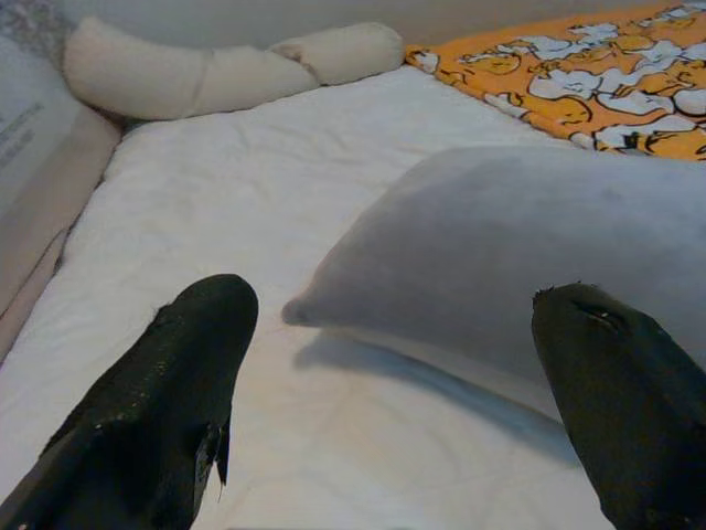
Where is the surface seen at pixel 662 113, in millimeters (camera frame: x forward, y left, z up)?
(662, -458, 230)

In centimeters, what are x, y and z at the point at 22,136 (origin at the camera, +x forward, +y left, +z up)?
(65.1, 48.0, 19.1)

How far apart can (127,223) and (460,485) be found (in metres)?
0.550

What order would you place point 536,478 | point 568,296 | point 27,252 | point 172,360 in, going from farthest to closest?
1. point 27,252
2. point 536,478
3. point 568,296
4. point 172,360

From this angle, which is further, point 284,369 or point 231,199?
point 231,199

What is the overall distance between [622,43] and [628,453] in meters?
1.156

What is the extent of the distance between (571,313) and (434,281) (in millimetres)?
193

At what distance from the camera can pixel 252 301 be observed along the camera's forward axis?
100 millimetres

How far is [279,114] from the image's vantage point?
910 millimetres

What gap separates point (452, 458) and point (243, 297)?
24.8cm

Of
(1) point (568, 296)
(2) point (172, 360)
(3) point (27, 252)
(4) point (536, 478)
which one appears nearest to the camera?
(2) point (172, 360)

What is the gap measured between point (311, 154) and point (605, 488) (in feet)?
2.344

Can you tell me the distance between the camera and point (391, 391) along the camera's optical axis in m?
0.342

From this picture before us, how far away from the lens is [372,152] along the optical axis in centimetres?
71.6

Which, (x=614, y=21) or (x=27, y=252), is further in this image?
(x=614, y=21)

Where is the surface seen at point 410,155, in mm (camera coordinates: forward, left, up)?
(690, -87, 172)

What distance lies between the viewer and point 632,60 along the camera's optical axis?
2.827 feet

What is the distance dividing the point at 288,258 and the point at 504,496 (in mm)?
323

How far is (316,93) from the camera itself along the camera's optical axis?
98.6cm

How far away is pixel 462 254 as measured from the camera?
0.893ft

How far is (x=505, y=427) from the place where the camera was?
306 mm

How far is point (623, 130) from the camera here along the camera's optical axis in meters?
0.639

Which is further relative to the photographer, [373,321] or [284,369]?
[284,369]
